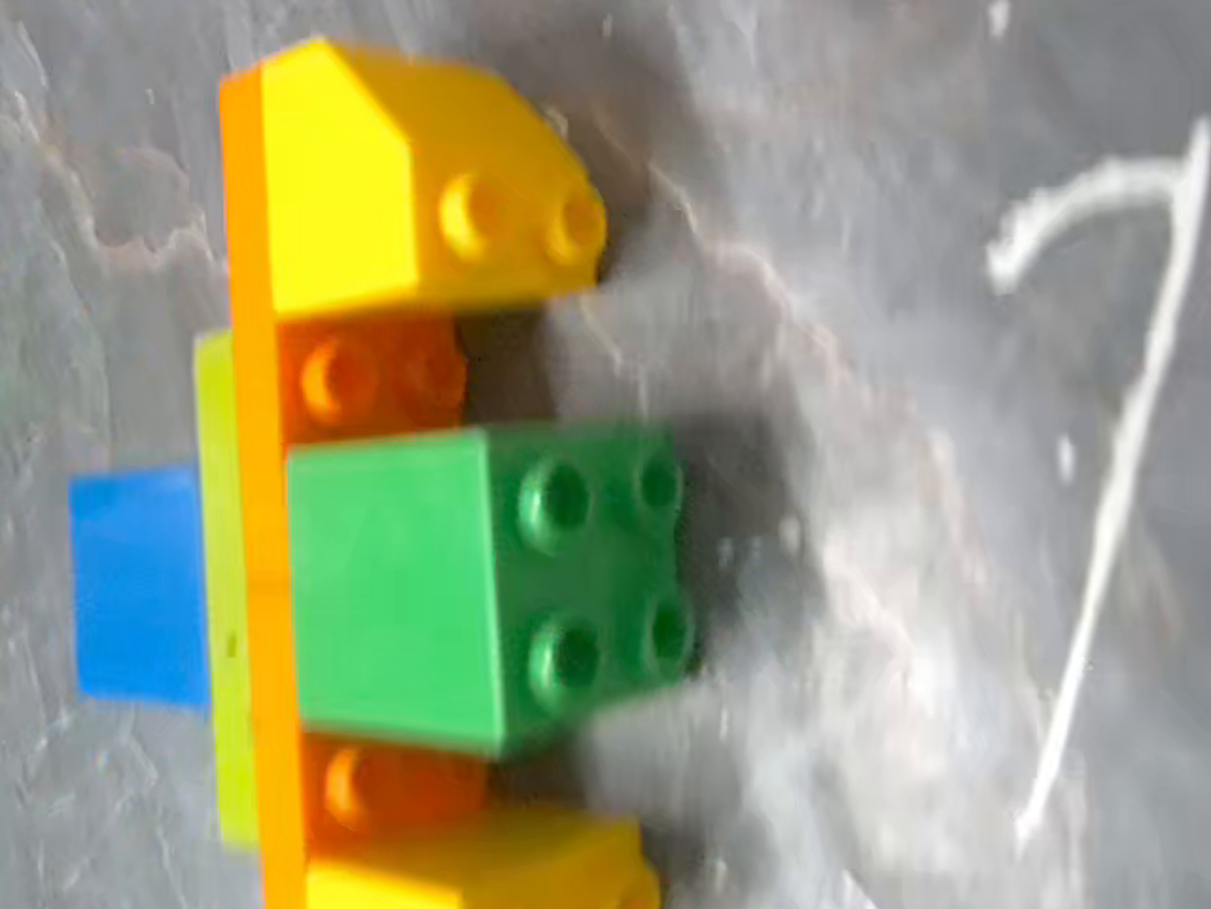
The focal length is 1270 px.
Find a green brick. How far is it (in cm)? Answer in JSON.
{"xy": [489, 588], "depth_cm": 13.8}
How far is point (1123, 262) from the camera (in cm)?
12.6
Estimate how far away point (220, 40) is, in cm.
23.2
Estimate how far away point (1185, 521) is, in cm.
12.2
